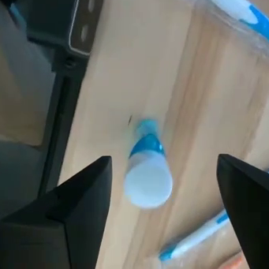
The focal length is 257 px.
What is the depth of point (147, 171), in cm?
11.0
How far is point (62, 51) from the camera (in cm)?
14.0
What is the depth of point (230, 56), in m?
0.185
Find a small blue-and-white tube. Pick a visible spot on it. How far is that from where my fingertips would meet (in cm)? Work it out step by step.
Where the fingertips would meet: pixel (170, 167), depth ≈ 10.9 cm
Small blue-and-white tube: pixel (147, 172), depth ≈ 11.0 cm
Forward = object depth - fingertip depth = 11.0 - 10.9 = 0.1 cm
Right of the fingertips ≈ -1.0 cm
Down from the fingertips ≈ 0.2 cm
Total distance = sqrt(forward^2 + right^2 + down^2) = sqrt(0.1^2 + (-1.0)^2 + 0.2^2) = 1.0 cm
